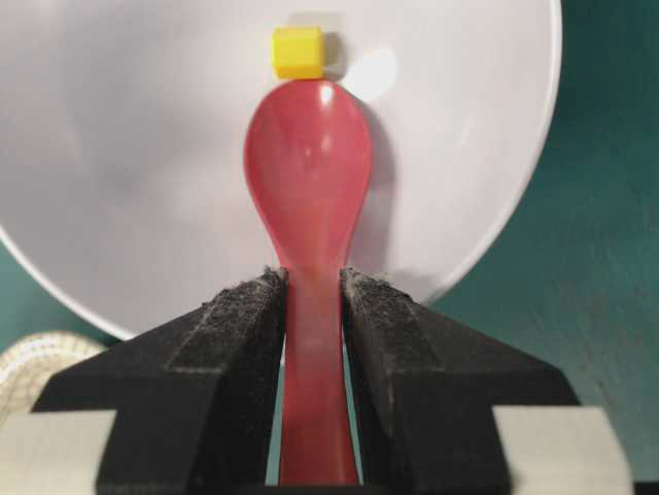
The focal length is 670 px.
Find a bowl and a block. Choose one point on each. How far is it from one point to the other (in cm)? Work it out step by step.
Bowl: pixel (133, 156), depth ≈ 20.3 cm
Block: pixel (297, 51), depth ≈ 19.4 cm
Gap in the image plane ≈ 5.8 cm
Depth gap = 20.3 - 19.4 = 0.9 cm
Total distance = sqrt(gap in the image plane^2 + depth gap^2) = sqrt(5.8^2 + 0.9^2) = 5.9 cm
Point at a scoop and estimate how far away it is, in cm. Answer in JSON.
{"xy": [310, 156], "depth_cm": 19.2}
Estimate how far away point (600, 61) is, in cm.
21.4
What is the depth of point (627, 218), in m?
0.221
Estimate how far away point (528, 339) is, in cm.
23.1
